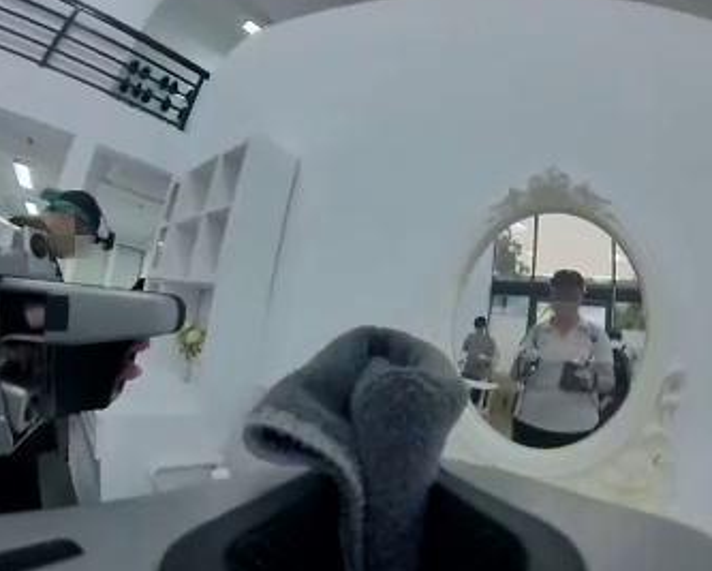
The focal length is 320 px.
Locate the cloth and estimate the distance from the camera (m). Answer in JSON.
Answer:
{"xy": [377, 467], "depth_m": 0.083}

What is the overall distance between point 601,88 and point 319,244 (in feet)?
3.510

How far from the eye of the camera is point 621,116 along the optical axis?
2.034ft

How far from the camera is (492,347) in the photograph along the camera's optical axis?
0.755 meters

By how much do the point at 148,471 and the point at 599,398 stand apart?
1412mm

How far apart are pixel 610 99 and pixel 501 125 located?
31.4 cm

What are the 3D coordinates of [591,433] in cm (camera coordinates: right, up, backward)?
(50.0, -31.4, -55.0)

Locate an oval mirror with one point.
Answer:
[552,326]

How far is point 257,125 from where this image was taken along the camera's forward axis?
199.2cm

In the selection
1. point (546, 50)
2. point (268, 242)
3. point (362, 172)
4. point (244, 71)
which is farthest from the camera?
point (244, 71)

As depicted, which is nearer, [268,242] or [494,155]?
[494,155]

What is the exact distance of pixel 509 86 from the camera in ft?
2.799

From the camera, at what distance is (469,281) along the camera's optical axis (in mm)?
829

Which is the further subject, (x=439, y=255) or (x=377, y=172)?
(x=377, y=172)

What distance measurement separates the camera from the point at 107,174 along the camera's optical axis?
3.320m

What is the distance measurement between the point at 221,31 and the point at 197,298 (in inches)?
175.05

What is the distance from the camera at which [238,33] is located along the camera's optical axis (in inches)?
156.64

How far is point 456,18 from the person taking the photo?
3.598 feet

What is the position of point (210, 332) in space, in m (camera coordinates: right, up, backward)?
(-0.573, -0.181, -1.210)
